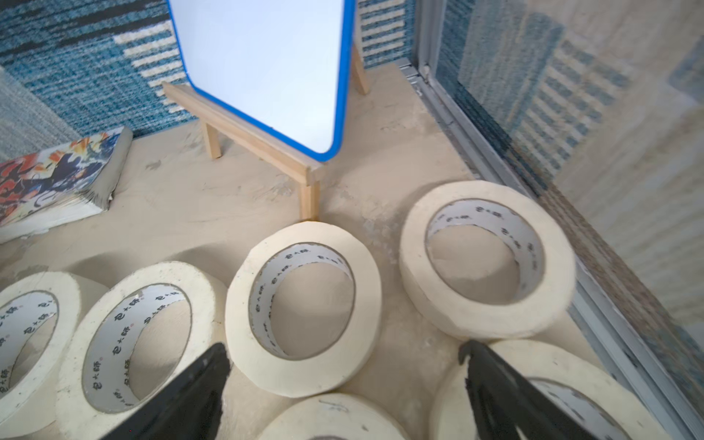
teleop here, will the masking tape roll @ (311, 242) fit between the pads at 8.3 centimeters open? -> no
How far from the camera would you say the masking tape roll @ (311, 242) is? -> 20.3 centimeters
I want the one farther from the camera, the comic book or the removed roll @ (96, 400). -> the comic book
